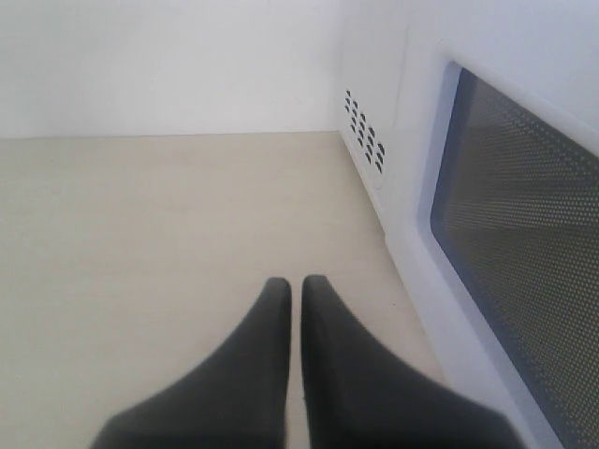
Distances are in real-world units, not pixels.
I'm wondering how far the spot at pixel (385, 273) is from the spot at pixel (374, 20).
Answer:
They're about 224 mm apart.
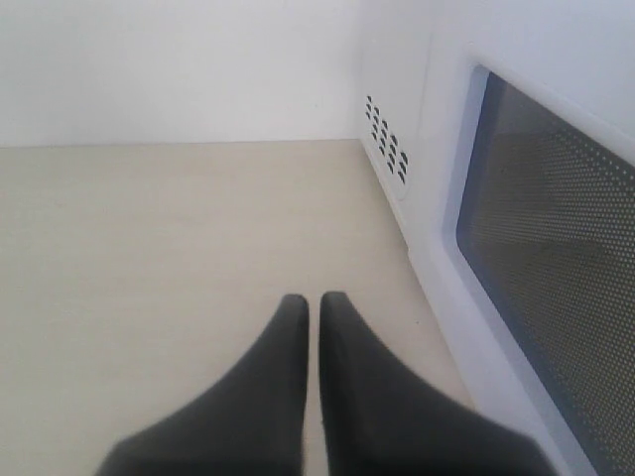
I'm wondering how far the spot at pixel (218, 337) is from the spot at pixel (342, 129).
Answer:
They're about 324 mm apart.
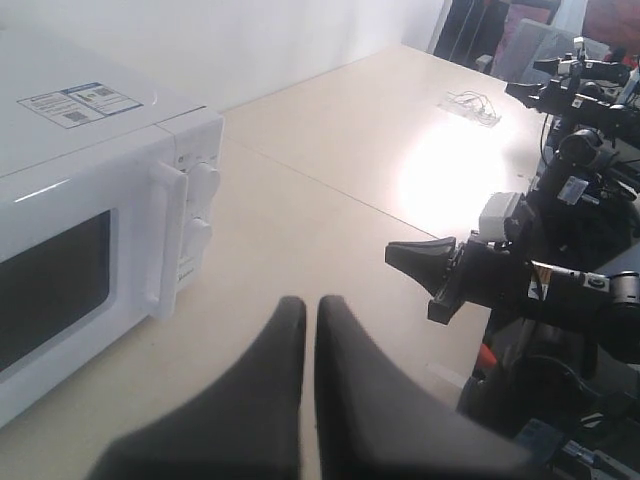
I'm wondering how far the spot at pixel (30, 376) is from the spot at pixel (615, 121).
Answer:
They're about 1085 mm apart.
